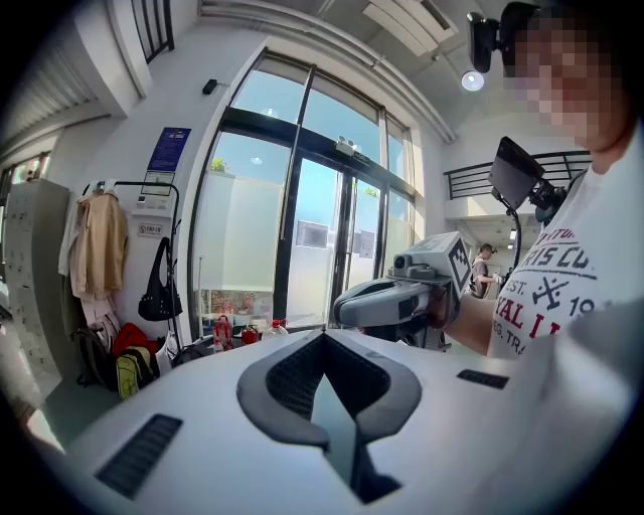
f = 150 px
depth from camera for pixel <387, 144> 2.42 m
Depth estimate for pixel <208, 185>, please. 1.37 m
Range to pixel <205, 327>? 1.47 m
